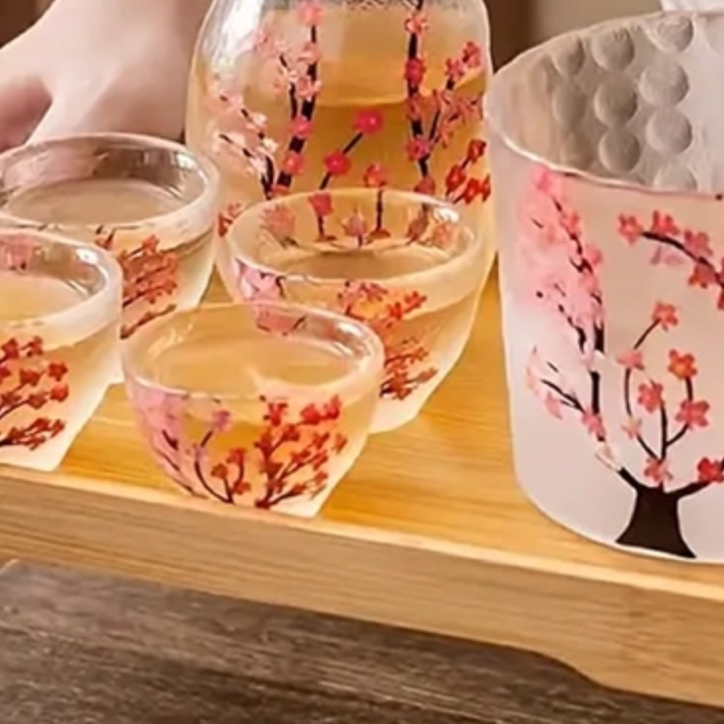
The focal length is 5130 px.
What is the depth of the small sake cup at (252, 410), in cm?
116.5
